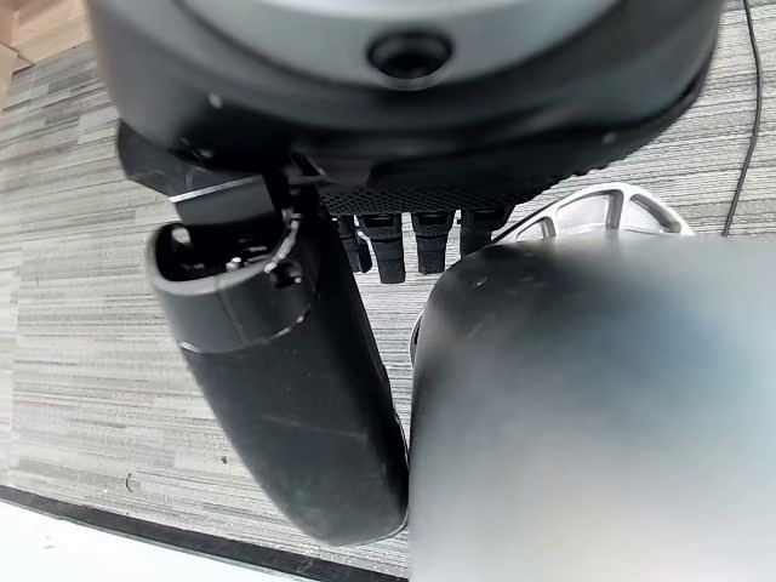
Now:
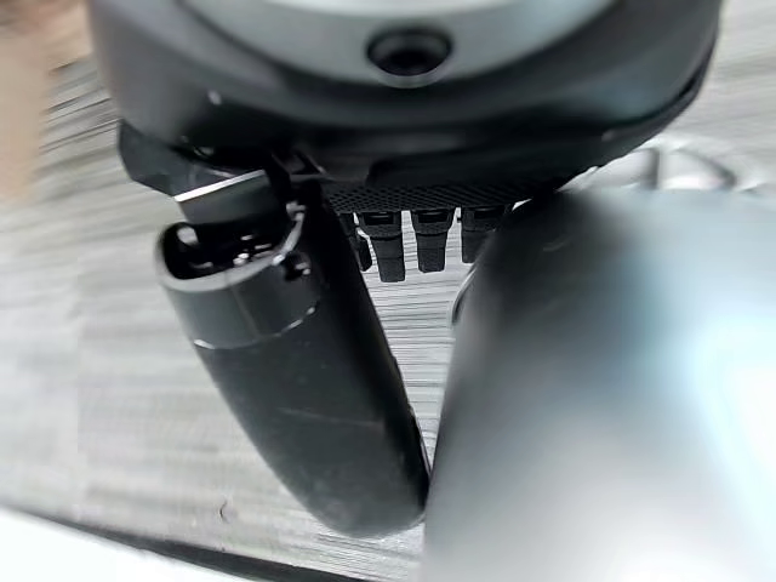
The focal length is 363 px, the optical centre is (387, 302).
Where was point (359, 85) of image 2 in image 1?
on the gripper
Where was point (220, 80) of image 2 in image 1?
on the gripper
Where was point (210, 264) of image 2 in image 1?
on the gripper
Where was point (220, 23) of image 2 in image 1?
on the gripper
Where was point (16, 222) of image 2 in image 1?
out of view
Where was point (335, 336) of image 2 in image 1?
on the gripper
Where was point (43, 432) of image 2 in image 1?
out of view
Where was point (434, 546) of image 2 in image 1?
on the gripper
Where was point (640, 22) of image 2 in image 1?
on the gripper
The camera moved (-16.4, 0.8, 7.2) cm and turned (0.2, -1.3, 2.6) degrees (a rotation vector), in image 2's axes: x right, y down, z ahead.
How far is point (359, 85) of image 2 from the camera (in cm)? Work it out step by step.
Same point in image 1: it moves with the camera, so can't triangulate
Estimated depth ≈ 4.5 cm
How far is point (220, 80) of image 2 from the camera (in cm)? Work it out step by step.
Same point in image 1: it moves with the camera, so can't triangulate
Estimated depth ≈ 4.3 cm
